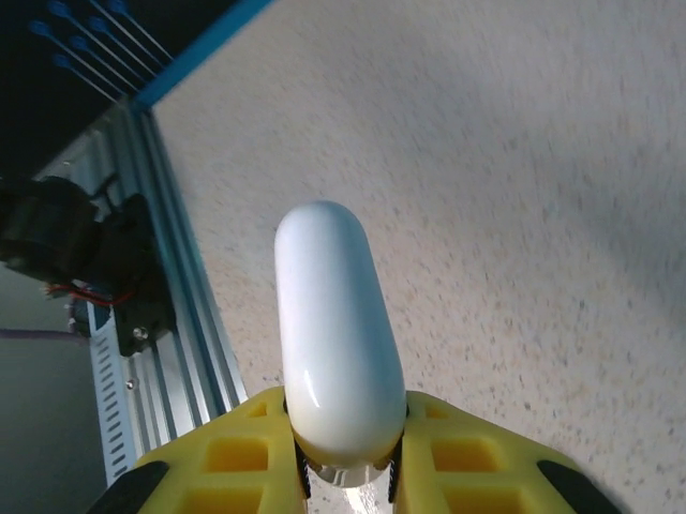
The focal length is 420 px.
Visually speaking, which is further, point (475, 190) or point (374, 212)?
point (374, 212)

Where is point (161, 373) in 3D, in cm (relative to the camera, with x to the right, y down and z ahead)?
(-17.9, 11.0, 40.8)

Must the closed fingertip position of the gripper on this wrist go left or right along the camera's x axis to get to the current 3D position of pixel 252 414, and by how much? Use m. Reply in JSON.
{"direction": "left", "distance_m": 0.019}

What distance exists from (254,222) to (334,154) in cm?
10.5

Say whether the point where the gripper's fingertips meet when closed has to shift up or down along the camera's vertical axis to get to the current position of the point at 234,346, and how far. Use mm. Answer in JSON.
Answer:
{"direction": "down", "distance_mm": 43}

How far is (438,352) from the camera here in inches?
11.80

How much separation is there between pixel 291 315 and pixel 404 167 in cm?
30.7

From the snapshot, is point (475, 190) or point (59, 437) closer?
point (475, 190)

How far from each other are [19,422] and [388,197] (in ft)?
1.60

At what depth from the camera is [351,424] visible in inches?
2.65

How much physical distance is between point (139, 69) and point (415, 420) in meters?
0.70

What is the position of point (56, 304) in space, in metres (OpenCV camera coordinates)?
(-0.363, 0.055, 0.523)

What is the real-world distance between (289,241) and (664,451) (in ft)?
0.84

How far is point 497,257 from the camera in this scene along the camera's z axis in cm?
30.4

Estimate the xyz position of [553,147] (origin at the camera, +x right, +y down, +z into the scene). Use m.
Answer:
(0.158, -0.086, 0.314)

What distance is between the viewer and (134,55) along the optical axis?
0.60 m

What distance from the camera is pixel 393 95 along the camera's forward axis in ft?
1.31

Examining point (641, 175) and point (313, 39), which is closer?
point (641, 175)

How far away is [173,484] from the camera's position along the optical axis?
5.7cm

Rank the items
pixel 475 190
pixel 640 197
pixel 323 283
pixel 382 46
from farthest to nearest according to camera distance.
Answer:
pixel 382 46
pixel 475 190
pixel 640 197
pixel 323 283

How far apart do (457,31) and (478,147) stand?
0.440 ft

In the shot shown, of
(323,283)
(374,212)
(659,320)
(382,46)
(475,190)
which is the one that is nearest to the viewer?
(323,283)

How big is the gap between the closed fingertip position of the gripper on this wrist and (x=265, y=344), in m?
0.28

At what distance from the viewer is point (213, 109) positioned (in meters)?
0.52

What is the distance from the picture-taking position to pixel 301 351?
0.07 m

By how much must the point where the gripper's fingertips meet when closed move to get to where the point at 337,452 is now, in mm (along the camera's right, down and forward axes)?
(-3, -4, -25)

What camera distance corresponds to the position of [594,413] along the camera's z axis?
24.7cm
